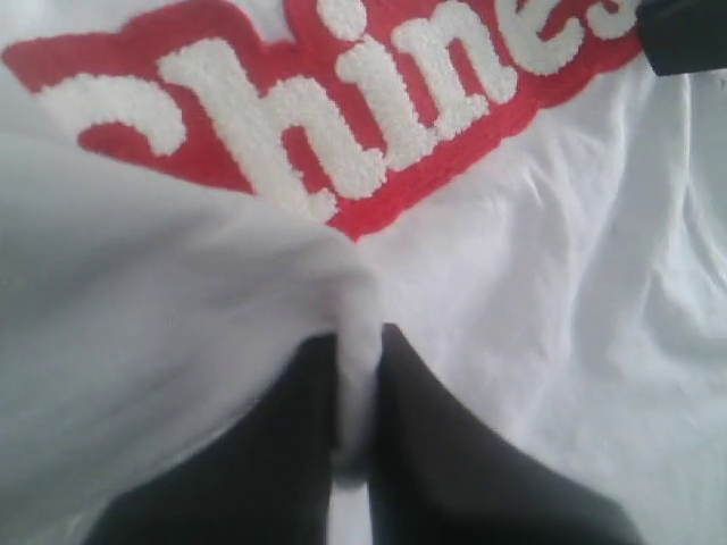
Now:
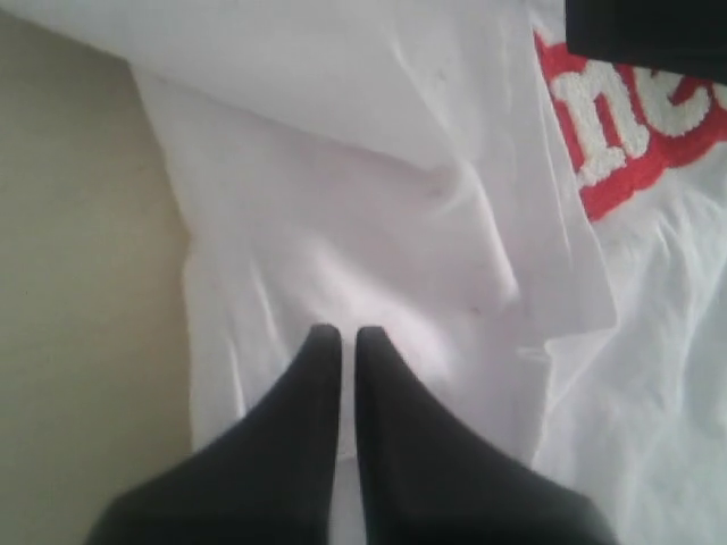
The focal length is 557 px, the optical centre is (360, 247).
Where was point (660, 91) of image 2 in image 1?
[528, 27]
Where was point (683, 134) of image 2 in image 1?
[556, 71]
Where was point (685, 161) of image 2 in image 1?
[561, 99]
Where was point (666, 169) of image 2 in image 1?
[539, 111]
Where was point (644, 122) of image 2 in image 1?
[511, 62]
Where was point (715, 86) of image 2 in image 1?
[588, 15]
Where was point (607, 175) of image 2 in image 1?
[467, 126]
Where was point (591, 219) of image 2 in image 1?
[449, 177]
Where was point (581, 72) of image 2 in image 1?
[428, 17]
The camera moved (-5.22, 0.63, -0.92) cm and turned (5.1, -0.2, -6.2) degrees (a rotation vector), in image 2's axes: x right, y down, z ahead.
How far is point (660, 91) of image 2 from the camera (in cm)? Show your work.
In image 1: (528, 27)
Lens distortion: small
With the camera's turn undone = (528, 27) rotated by (-5.1, 0.2, 6.2) degrees = (545, 101)
Disparity in x = 545 - 660 = -115 px
Pixels from centre = 545 - 360 = 185 px
Depth = (focal length * move right - pixels from centre * move ahead) / disparity = (557 * (-5.22) - 185 * (-0.92)) / (-115) = (-2907.54 - (-170.2)) / (-115) = -2737.34 / (-115) = 23.8 cm
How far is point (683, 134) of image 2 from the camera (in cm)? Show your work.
In image 1: (556, 71)
Lens distortion: small
With the camera's turn undone = (556, 71) rotated by (-5.1, 0.2, 6.2) degrees = (569, 145)
Disparity in x = 569 - 683 = -114 px
Pixels from centre = 569 - 360 = 209 px
Depth = (focal length * move right - pixels from centre * move ahead) / disparity = (557 * (-5.22) - 209 * (-0.92)) / (-114) = (-2907.54 - (-192.28)) / (-114) = -2715.26 / (-114) = 23.8 cm
